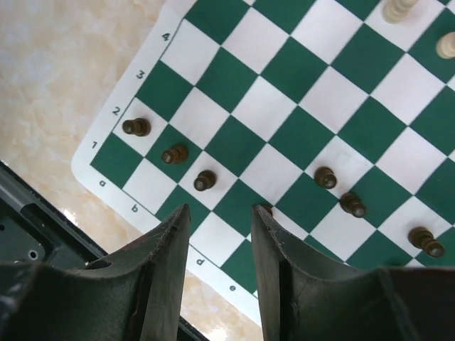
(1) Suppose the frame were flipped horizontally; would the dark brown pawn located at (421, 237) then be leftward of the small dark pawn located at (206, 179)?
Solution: Yes
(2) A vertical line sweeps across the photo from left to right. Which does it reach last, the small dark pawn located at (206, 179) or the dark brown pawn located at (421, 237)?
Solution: The dark brown pawn
